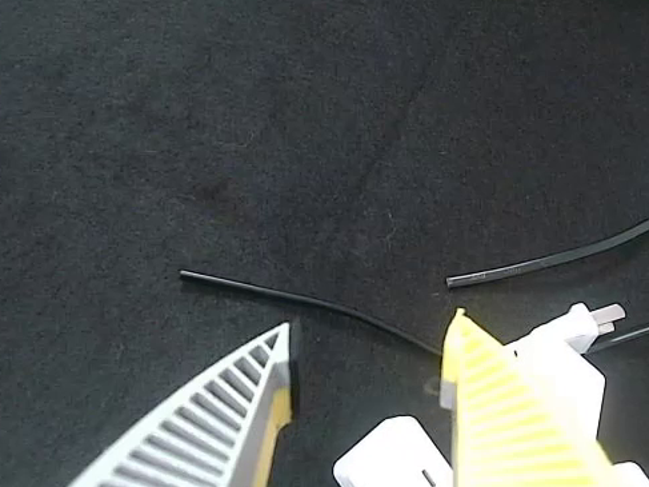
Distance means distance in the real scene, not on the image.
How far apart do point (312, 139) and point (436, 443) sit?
0.137m

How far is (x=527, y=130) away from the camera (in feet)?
0.976

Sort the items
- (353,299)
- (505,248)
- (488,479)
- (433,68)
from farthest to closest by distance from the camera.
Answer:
(433,68)
(505,248)
(353,299)
(488,479)

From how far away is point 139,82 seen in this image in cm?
26.6

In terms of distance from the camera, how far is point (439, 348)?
0.772 feet

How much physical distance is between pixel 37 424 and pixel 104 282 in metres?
0.052

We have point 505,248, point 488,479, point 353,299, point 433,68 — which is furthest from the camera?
point 433,68

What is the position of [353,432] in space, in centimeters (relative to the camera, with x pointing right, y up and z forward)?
(1.0, -6.7, 21.4)

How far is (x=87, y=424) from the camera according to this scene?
0.200 meters

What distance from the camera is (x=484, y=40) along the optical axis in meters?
0.322

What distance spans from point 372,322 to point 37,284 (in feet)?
0.402

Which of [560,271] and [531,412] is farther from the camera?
[560,271]

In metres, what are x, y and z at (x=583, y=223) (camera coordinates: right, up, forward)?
(0.118, 0.009, 0.277)

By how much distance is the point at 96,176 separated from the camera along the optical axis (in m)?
0.242

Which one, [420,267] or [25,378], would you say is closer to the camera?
[25,378]

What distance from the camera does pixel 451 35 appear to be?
31.9 cm

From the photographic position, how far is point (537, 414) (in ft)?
0.338

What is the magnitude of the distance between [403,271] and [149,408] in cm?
11.0

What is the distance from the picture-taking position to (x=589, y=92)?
318 mm

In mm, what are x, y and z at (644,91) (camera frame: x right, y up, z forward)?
(172, 82, 326)

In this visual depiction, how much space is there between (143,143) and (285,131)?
6.1 cm

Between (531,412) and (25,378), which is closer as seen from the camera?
(531,412)

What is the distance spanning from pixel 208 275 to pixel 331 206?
0.061 m
